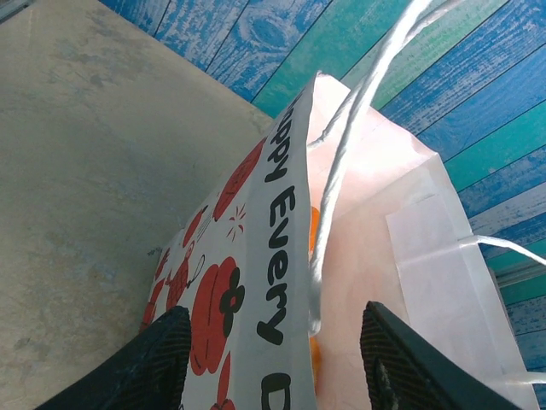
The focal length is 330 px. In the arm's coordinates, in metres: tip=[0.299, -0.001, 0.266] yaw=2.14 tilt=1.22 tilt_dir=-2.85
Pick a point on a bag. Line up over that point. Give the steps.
Bag: pixel (235, 268)
Spot straight below the gripper: (89, 408)
Gap right in the picture ≈ 0.009 m
Gap up in the picture ≈ 0.037 m
Picture right, in the arm's axes = (cos(yaw), sin(yaw)) = (cos(2.14), sin(2.14)) = (-0.539, 0.842)
Picture up, in the arm's axes = (-sin(yaw), cos(yaw)) = (-0.842, -0.539)
Move = gap right × picture right + gap up × picture up = 0.009 × (-0.539, 0.842) + 0.037 × (-0.842, -0.539) = (-0.036, -0.012) m
New position = tip + move = (0.299, -0.001) + (-0.036, -0.012) = (0.263, -0.013) m
Distance to move = √((-0.036)² + (-0.012)²) = 0.038 m
Already lined up (within 0.02 m)? 0.038 ≥ 0.02, so no
